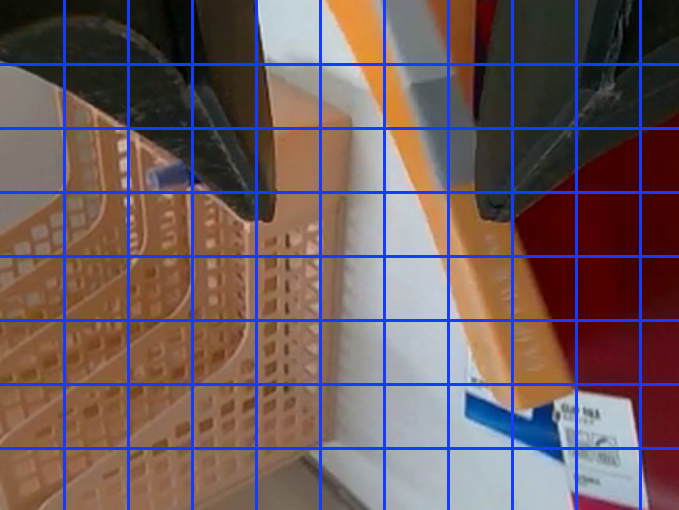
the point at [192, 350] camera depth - 71 cm
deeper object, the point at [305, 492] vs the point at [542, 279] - the point at [305, 492]
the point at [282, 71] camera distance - 64 cm
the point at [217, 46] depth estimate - 9 cm
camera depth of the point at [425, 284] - 58 cm
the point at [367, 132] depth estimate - 58 cm
